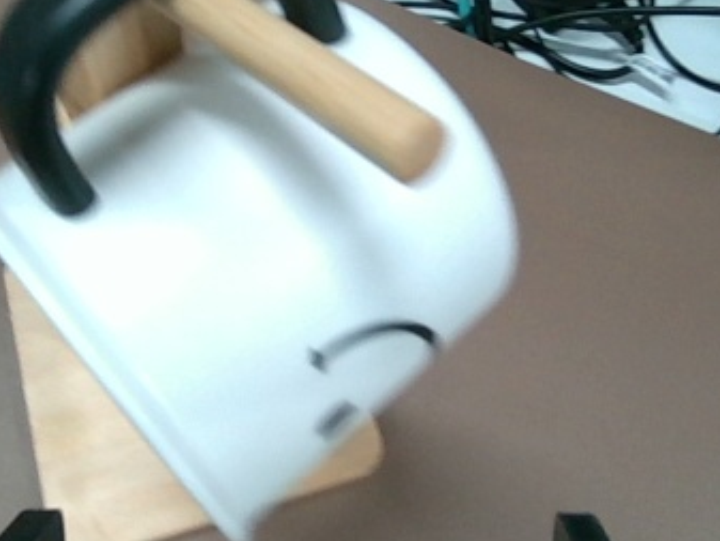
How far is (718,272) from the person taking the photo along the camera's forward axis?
0.488 meters

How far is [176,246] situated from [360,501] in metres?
0.296

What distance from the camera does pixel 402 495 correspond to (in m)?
0.418

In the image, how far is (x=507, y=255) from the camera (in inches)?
7.01

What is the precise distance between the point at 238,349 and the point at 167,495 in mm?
275

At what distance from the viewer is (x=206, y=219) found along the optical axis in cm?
14.6

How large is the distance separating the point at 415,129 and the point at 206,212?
0.055 m

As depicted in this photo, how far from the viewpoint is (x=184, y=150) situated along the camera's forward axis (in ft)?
0.491

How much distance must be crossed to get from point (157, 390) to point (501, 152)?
39.0 cm

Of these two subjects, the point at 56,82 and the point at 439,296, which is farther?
the point at 439,296

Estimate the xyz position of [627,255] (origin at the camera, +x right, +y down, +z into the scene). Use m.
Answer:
(0.157, -0.009, 0.485)

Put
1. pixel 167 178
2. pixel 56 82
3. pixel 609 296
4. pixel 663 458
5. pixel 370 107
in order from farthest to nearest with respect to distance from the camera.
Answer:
pixel 609 296
pixel 663 458
pixel 167 178
pixel 56 82
pixel 370 107

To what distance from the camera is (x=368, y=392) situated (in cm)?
16.7

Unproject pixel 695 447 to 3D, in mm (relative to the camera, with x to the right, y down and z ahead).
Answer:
(180, 95, 445)

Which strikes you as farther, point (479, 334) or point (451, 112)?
point (479, 334)

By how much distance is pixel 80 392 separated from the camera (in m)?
0.410

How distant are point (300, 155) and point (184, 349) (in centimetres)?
4.0

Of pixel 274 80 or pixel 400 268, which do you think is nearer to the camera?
pixel 274 80

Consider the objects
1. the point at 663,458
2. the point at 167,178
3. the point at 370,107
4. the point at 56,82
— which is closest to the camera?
the point at 370,107

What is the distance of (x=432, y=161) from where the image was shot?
0.342 feet

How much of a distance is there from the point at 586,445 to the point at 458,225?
311 mm

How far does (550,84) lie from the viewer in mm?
525

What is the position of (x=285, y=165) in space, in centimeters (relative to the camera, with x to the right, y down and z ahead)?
(-1.3, -1.9, 14.8)
